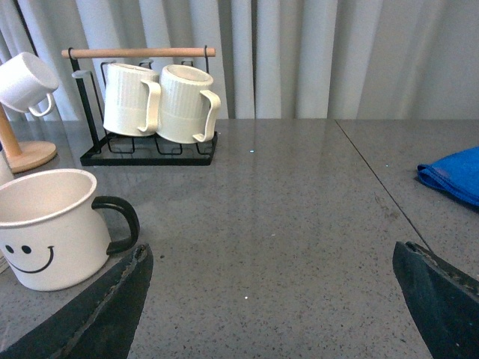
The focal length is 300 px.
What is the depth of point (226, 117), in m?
0.73
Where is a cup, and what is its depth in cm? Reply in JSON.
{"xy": [55, 241], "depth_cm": 24.6}
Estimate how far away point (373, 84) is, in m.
0.69
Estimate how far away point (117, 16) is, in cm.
62.1
